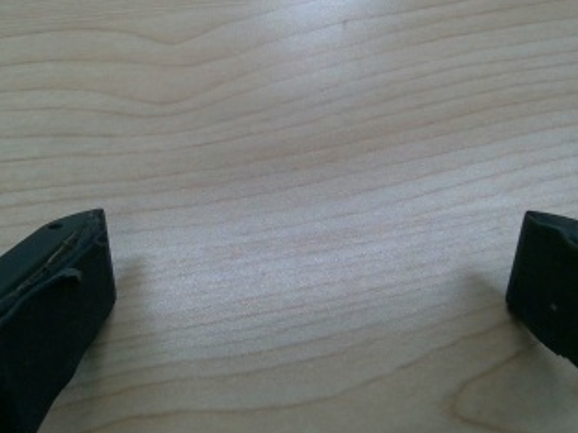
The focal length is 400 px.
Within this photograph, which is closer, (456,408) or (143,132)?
(456,408)

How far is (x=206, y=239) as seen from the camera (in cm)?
10.2

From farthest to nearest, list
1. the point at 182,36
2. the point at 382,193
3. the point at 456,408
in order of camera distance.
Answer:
the point at 182,36 → the point at 382,193 → the point at 456,408

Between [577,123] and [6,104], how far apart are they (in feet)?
0.556

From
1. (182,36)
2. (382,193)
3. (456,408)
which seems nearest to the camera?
(456,408)

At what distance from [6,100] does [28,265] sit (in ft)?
0.276

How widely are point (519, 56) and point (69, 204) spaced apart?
143mm

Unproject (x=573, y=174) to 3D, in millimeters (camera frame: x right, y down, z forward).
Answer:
(78, -11, 114)

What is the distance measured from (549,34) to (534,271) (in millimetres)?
99

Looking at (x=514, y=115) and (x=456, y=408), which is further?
(x=514, y=115)

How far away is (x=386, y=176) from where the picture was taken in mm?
111

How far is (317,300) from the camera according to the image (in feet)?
0.318

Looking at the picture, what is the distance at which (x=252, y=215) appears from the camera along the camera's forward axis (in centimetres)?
10.5

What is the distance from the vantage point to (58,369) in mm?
65

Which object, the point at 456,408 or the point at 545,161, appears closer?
the point at 456,408

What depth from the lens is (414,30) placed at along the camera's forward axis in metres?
0.134

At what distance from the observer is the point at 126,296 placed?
9.5cm

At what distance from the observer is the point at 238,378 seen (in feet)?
0.292

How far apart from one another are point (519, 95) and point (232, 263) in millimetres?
100

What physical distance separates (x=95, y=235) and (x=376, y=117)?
0.084 meters

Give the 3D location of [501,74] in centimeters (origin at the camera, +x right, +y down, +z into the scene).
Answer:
(6.5, -4.4, 12.7)

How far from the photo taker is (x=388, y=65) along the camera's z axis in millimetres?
128

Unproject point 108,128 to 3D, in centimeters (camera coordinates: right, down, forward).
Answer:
(-5.3, -2.6, 11.5)
